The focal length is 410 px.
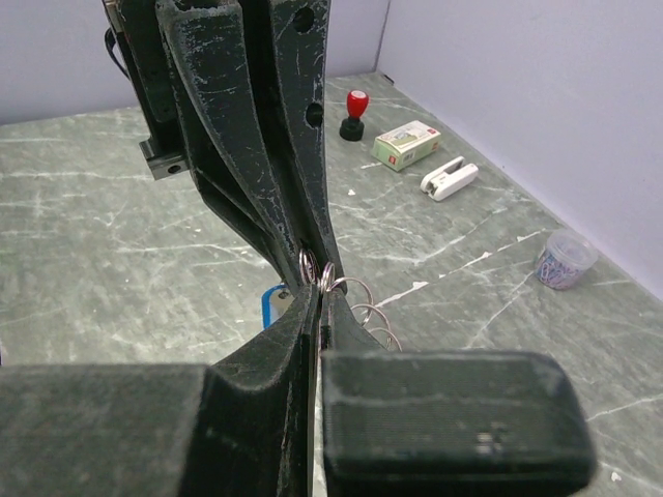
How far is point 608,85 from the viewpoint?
53.6 centimetres

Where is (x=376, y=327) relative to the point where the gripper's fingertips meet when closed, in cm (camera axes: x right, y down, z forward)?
(4.4, 7.3, 29.9)

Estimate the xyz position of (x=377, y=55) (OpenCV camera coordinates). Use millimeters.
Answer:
(85, -423, 900)

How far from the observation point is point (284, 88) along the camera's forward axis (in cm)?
14.0

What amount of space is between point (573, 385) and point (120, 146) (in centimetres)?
66.5

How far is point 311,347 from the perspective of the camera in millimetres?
88

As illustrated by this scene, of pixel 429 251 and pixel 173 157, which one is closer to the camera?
pixel 173 157

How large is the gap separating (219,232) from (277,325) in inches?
16.89

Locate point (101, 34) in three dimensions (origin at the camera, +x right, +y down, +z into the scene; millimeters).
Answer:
(-349, -309, 589)

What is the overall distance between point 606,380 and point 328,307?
18.22 inches

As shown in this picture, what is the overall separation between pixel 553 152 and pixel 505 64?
16.3 cm

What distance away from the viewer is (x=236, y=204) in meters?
0.172

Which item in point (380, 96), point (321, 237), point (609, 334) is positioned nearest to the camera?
point (321, 237)

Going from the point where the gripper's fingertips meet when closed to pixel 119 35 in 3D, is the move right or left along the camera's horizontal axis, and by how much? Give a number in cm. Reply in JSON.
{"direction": "left", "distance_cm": 6.7}

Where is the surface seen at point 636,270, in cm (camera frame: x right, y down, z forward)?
(42.4, 3.6, 57.4)

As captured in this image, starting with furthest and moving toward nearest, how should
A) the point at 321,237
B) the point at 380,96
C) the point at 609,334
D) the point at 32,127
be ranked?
the point at 380,96
the point at 32,127
the point at 609,334
the point at 321,237

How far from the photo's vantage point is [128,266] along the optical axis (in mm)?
455

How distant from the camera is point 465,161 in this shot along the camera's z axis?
700 millimetres

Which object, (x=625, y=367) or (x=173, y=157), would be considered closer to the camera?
(x=173, y=157)

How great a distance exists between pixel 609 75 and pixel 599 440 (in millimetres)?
450

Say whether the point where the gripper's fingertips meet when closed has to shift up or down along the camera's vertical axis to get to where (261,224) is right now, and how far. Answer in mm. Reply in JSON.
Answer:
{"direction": "up", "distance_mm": 26}

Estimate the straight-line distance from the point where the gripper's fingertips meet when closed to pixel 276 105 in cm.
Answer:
7.1

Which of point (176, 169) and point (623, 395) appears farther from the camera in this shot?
point (623, 395)

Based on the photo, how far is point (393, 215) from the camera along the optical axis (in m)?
0.577

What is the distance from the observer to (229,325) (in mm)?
424

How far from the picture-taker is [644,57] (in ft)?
1.619

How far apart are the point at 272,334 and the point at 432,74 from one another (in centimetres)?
80.2
